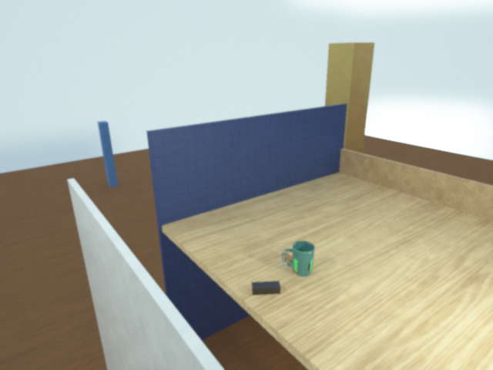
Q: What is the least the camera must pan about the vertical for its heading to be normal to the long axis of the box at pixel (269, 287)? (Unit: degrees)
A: 4
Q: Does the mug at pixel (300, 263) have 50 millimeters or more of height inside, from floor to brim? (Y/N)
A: Y
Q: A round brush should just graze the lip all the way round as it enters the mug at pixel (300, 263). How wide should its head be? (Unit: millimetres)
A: 68
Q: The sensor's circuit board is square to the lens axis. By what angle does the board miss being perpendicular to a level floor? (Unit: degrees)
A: 21
